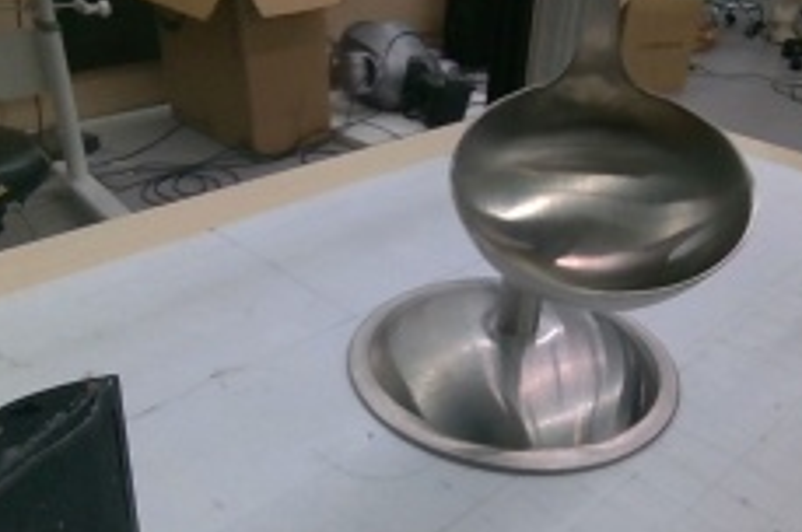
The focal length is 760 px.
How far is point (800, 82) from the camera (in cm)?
332.3
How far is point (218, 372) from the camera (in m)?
0.333
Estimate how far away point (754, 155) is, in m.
0.604
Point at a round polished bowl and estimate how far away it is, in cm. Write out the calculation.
Location: (551, 400)
Opposite edges: (358, 336), (663, 426)
Apparent size = √((663 − 358)² + (426 − 336)²) = 318 px
Real size ≈ 14.0 cm
Depth = focal length × real size ÷ apparent size = 760 × 14.0 ÷ 318 = 33.5 cm
